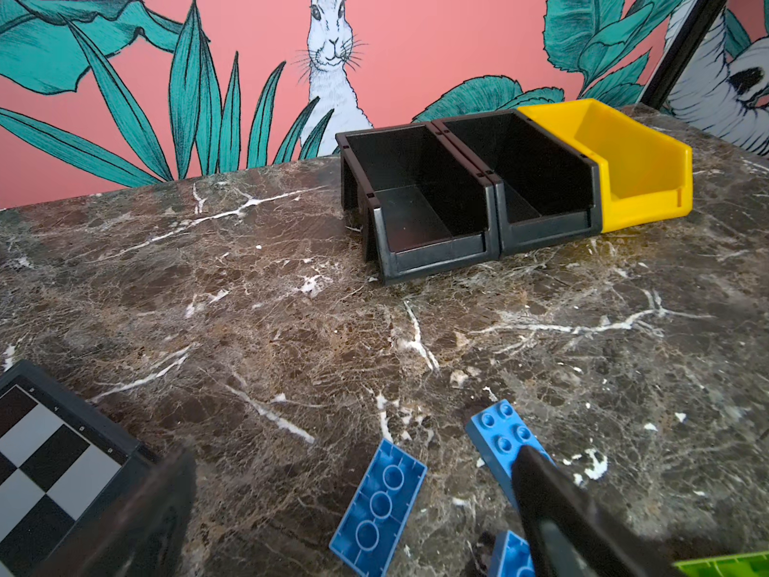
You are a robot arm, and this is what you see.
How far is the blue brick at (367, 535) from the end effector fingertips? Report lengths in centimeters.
12.5 centimeters
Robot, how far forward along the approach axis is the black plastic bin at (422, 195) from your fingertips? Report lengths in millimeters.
365 millimeters
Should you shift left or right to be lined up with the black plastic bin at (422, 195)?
Right
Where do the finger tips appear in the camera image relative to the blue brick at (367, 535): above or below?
Above
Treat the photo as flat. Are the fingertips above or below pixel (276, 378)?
Below
